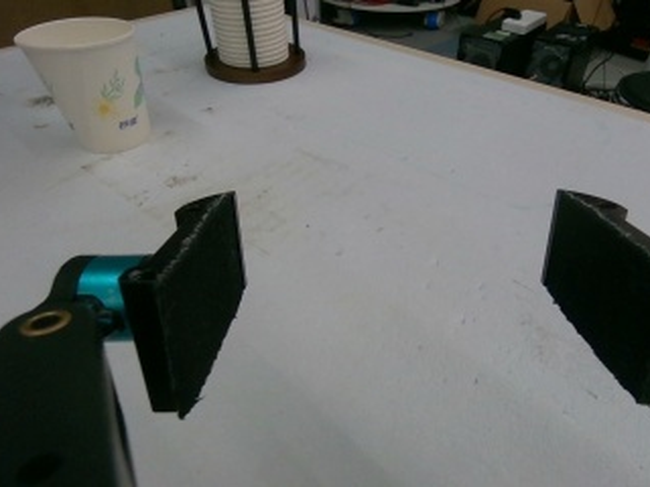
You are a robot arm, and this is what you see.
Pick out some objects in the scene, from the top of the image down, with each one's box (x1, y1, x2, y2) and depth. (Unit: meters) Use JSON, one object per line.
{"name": "white paper cup stack", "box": [209, 0, 288, 69], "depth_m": 0.429}
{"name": "white paper cup", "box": [14, 18, 150, 154], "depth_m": 0.294}

